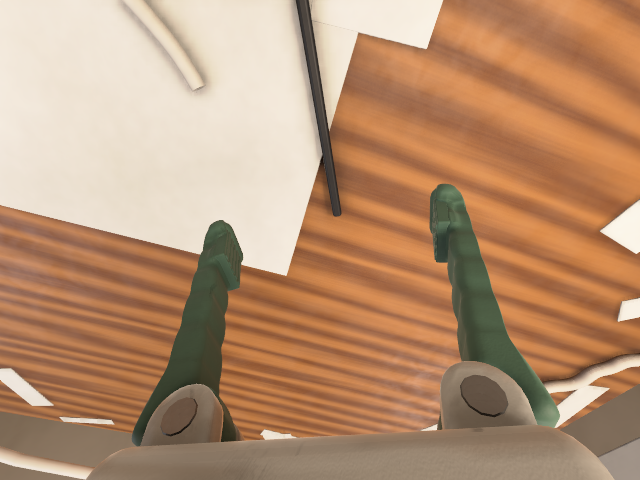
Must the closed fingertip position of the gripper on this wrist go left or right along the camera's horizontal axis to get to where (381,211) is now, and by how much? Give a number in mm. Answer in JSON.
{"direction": "right", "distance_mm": 78}

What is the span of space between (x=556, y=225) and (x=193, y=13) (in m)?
0.505

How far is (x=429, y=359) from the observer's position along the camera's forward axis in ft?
1.765

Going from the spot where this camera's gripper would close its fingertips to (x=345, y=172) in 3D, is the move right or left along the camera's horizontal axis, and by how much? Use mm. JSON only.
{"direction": "right", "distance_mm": 26}

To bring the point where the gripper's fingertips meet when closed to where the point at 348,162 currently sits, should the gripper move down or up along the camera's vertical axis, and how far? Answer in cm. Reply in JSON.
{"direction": "up", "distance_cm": 8.7}

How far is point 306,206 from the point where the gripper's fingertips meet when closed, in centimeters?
19.4

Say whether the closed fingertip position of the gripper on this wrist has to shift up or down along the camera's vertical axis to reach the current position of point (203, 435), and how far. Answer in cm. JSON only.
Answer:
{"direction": "down", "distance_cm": 5.8}

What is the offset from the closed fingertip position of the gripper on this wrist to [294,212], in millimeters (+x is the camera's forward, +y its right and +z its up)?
(194, -42, 28)

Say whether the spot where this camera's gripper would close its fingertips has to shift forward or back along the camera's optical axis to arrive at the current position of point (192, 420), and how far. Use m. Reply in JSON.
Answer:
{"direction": "back", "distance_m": 0.107}

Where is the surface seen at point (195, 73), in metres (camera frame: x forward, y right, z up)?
(0.276, -0.128, 0.172)

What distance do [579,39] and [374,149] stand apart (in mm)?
217

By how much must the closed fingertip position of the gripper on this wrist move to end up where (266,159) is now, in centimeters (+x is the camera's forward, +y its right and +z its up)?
(15.6, -7.3, 9.0)

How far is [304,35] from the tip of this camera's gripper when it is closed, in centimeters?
20.4

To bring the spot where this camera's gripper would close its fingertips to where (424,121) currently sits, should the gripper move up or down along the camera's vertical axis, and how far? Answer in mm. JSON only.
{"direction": "up", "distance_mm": 125}

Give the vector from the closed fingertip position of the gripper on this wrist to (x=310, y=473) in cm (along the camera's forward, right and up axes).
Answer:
(-12.9, -0.8, -5.1)

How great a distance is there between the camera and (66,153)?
1.107ft

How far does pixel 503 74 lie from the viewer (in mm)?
280

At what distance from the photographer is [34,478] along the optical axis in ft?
5.200

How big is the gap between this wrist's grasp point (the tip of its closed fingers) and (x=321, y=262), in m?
0.246

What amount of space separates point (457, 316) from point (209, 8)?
0.336 m
